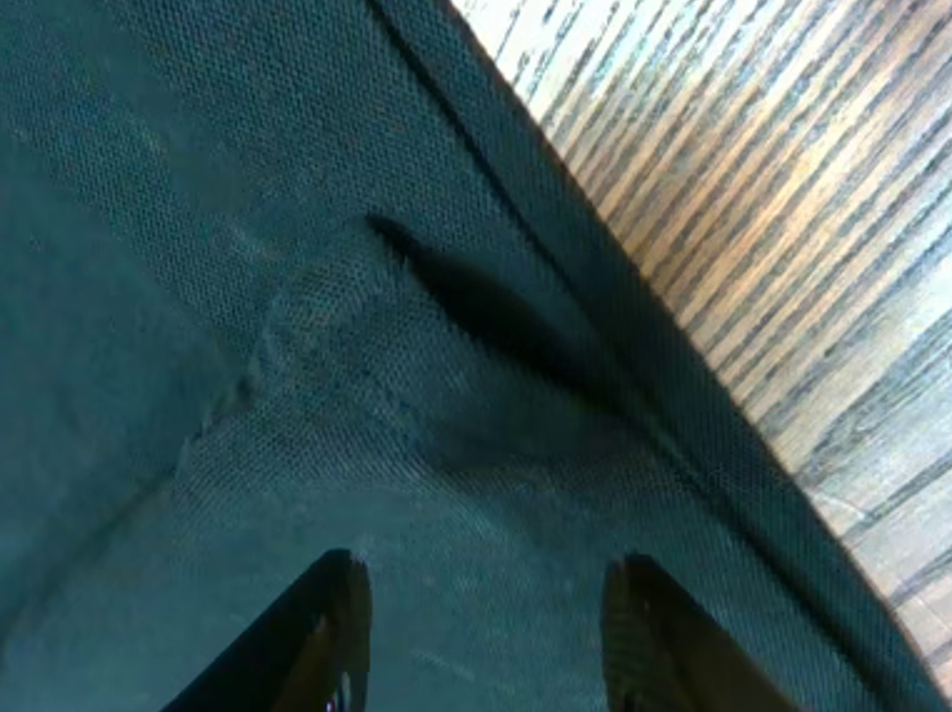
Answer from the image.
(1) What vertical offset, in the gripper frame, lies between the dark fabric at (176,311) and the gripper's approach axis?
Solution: up by 1.3cm
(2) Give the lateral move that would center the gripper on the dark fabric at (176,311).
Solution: left by 5.1cm
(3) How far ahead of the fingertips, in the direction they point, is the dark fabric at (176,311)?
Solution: 5.0cm
